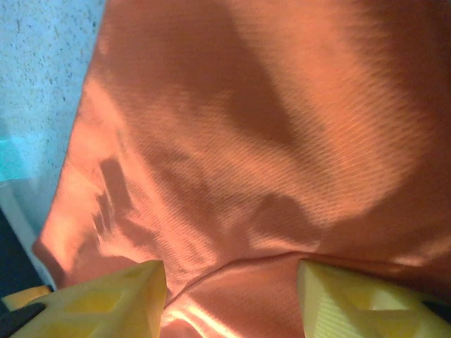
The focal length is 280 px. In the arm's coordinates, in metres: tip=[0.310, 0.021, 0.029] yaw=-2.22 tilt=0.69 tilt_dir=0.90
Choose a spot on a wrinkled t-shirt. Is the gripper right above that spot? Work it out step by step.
Wrinkled t-shirt: at (268, 141)
Where the gripper would land: (252, 254)
Offset right in the picture ≈ 0.002 m
Offset up in the picture ≈ 0.044 m
Picture right, in the arm's axes = (cos(yaw), sin(yaw)) = (cos(-2.22), sin(-2.22)) = (-0.605, -0.797)
Picture up, in the arm's axes = (-sin(yaw), cos(yaw)) = (0.797, -0.605)
Move = offset right × picture right + offset up × picture up = 0.002 × (-0.605, -0.797) + 0.044 × (0.797, -0.605) = (0.034, -0.028) m
New position = tip + move = (0.310, 0.021) + (0.034, -0.028) = (0.344, -0.007) m
Distance to move = √(0.034² + (-0.028)²) = 0.044 m
Lined up (within 0.02 m)? 0.044 ≥ 0.02, so no
